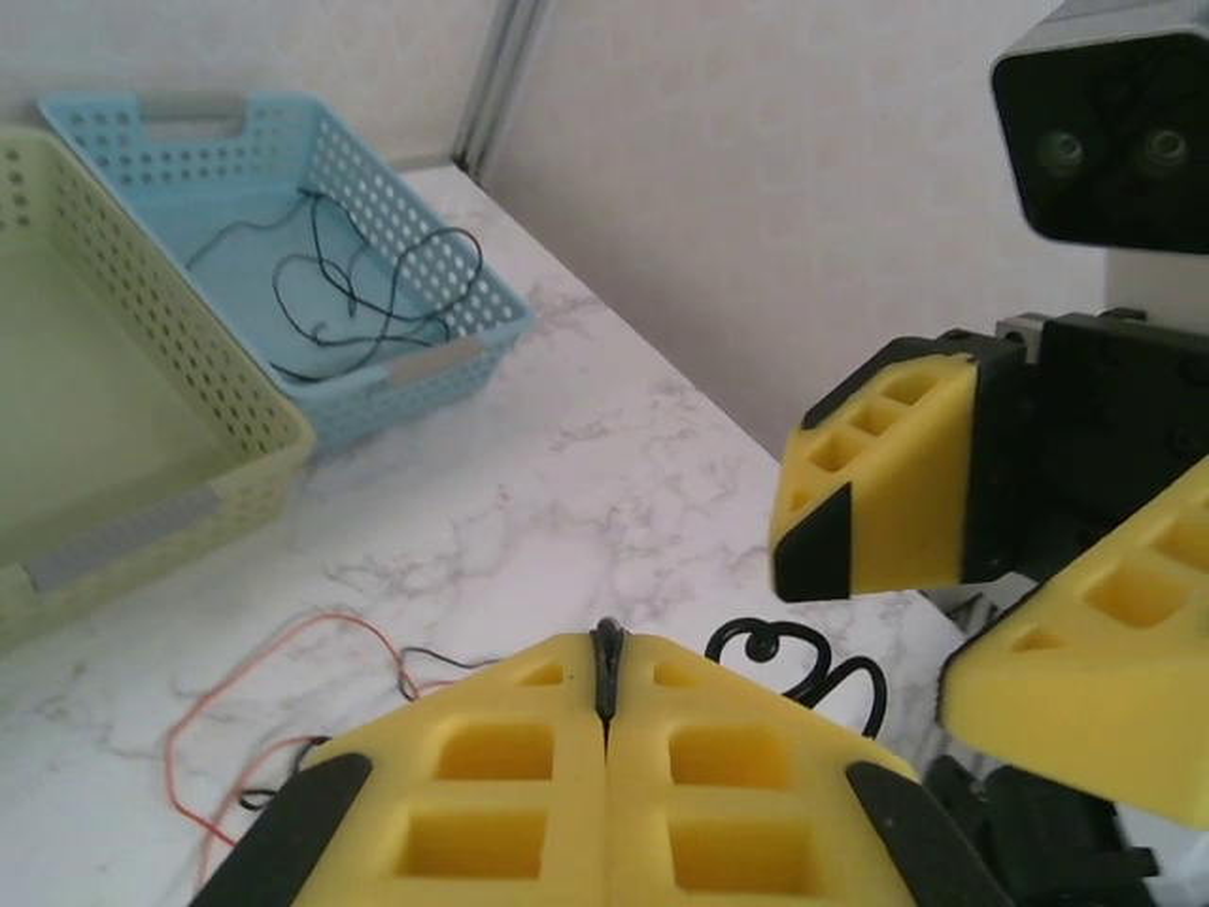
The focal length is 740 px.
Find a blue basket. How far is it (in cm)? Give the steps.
Position in the image: (199, 165)
Edge pixels: (189, 95), (444, 404)
Apparent size = sqrt((444 - 189)**2 + (404 - 95)**2) = 401 px
Actual size ~ 30.1 cm
Depth = focal length * actual size / apparent size = 740 * 30.1 / 401 = 55.5 cm
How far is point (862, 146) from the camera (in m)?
0.62
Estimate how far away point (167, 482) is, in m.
0.43
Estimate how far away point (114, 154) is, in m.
0.52
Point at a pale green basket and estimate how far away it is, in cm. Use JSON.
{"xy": [148, 443], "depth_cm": 44.2}
